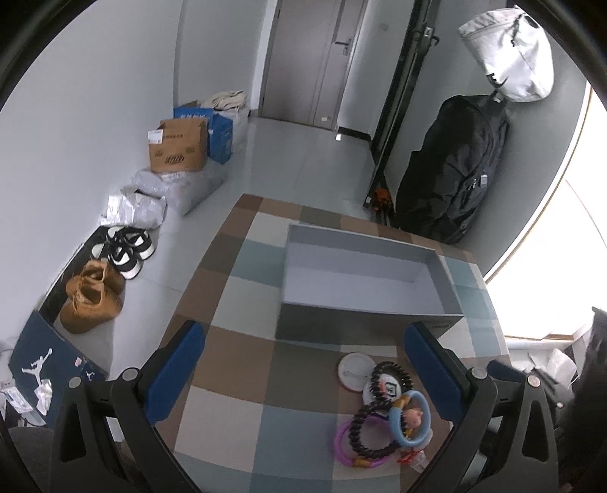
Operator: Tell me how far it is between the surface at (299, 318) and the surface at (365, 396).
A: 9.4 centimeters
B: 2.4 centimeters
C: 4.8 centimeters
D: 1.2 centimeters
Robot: A
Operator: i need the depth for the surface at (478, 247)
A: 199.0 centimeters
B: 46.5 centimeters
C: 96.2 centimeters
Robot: B
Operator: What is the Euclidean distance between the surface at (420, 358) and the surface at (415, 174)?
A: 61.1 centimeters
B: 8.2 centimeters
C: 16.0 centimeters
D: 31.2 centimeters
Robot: A
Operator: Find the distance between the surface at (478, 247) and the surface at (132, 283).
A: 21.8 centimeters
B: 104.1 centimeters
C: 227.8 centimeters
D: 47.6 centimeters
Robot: B
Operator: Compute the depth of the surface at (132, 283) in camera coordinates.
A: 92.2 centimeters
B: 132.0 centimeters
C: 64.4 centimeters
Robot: C
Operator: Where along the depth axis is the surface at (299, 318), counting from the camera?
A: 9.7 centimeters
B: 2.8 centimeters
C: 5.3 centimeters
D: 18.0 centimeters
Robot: D
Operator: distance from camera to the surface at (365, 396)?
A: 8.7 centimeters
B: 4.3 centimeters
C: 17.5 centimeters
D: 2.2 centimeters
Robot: C
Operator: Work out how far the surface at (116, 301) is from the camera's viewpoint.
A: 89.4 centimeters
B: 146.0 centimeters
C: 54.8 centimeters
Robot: C
